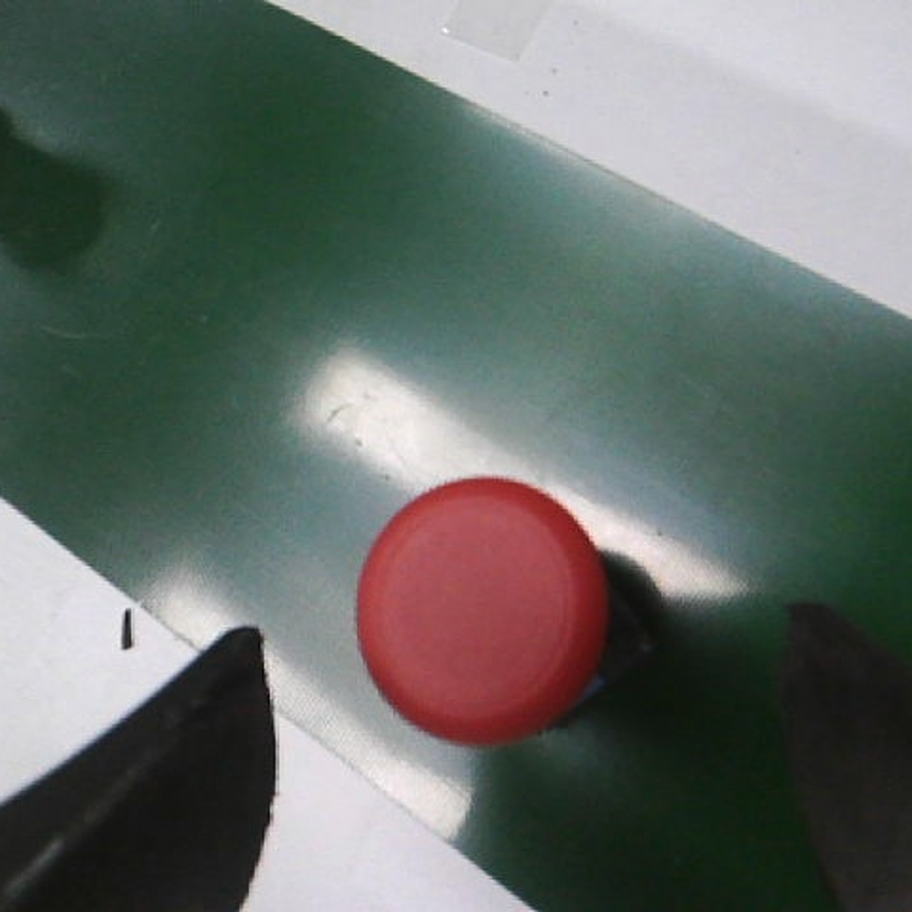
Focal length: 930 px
Q1. What's the planar correction from the current tool axis to the small red-capped push button?
A1. 0.8cm left and 0.5cm up.

